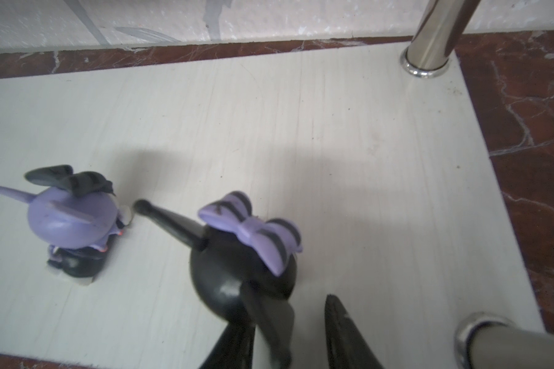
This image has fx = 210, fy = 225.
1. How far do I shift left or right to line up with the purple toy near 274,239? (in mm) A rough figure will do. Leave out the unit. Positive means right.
-5
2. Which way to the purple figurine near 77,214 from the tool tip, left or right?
left
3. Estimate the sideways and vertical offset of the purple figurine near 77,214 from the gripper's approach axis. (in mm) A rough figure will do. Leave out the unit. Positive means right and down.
[-102, -32]
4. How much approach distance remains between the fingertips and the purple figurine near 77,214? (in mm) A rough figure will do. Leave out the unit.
19
